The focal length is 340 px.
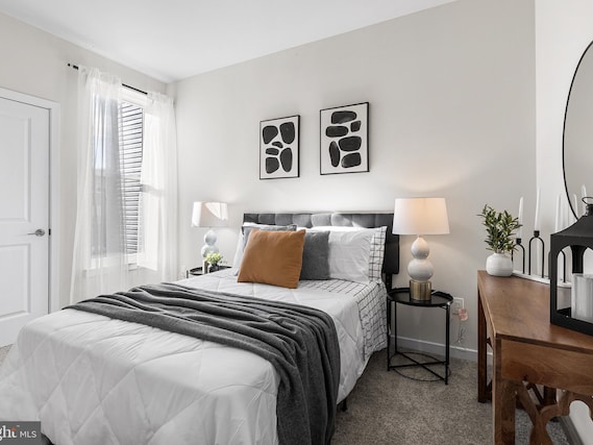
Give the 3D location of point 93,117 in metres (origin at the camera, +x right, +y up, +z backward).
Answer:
(-2.03, 1.05, -3.40)

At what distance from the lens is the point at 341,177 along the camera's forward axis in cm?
312

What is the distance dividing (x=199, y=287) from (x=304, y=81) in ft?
7.23

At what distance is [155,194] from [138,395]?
10.4 feet

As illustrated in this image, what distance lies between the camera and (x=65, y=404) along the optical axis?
4.64 feet

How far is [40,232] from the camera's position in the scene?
3.12 meters

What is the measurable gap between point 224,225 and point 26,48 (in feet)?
7.60

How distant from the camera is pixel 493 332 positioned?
1.03m

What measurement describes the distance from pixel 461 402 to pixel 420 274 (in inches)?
32.7

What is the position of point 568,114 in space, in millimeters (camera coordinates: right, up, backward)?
(1350, 537, -1644)

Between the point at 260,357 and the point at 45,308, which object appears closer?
the point at 260,357

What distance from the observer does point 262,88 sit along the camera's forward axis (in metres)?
3.58

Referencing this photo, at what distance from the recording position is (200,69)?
3931 mm

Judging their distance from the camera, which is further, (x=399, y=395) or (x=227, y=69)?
(x=227, y=69)

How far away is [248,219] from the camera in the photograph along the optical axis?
355 centimetres

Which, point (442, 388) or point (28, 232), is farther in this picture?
point (28, 232)

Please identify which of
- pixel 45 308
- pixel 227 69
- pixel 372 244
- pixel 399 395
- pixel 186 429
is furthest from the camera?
pixel 227 69

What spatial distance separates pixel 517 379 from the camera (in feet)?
3.10

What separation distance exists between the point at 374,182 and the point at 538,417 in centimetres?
214

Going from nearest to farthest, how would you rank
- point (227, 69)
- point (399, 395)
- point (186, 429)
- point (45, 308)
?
point (186, 429) < point (399, 395) < point (45, 308) < point (227, 69)

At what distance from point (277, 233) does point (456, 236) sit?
1.42 m

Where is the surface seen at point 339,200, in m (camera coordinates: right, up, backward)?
(0.40, 0.20, -3.12)

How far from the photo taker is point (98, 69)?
3.49 meters
